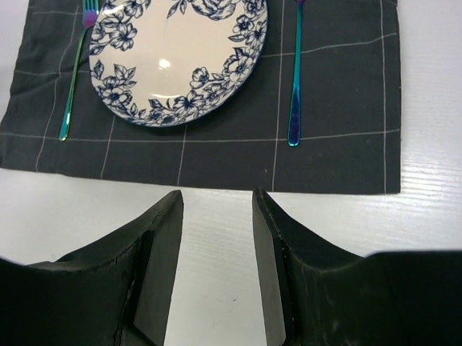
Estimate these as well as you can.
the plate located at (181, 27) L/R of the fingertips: left
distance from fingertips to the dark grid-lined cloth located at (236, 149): 17.2 cm
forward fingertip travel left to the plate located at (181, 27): 26.1 cm
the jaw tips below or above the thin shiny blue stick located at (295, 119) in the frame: below
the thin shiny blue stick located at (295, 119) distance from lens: 30.5 cm
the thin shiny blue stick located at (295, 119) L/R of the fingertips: right
